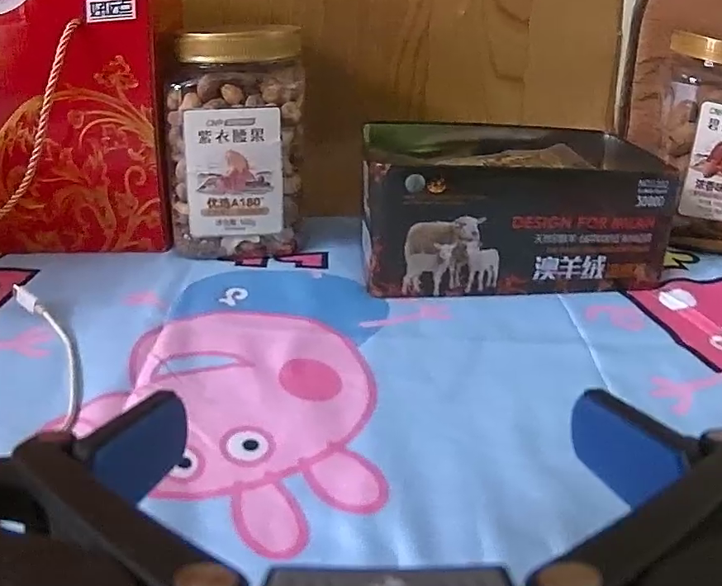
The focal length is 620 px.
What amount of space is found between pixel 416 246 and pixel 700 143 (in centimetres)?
24.8

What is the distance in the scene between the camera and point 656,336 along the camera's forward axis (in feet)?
1.04

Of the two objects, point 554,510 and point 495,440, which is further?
point 495,440

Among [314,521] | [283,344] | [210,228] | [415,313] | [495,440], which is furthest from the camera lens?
[210,228]

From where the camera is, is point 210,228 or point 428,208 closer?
point 428,208

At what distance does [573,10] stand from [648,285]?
0.25 metres

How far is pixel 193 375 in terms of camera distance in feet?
0.94

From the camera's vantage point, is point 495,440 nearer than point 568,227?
Yes

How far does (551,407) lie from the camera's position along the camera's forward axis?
271 mm

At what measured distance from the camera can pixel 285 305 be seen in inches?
13.54

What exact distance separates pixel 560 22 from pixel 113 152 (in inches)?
14.37

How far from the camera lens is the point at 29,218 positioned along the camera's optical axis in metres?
0.38

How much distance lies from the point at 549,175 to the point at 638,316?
0.328ft

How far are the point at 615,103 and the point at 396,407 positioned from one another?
37.9 cm

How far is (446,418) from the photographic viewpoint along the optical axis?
10.50 inches

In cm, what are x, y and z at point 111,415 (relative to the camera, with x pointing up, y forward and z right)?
(-5.6, 25.7, -11.2)

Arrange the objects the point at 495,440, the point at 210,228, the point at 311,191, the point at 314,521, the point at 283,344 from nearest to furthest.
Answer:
1. the point at 314,521
2. the point at 495,440
3. the point at 283,344
4. the point at 210,228
5. the point at 311,191

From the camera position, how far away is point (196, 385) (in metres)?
0.28

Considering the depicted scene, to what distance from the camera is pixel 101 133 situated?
1.180 ft

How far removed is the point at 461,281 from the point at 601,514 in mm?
173

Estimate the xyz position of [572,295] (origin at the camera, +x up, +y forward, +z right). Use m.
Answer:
(-0.002, 0.362, 0.129)

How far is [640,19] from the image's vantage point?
0.45 meters

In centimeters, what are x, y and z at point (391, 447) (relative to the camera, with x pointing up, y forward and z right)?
(-6.4, 25.1, 1.2)
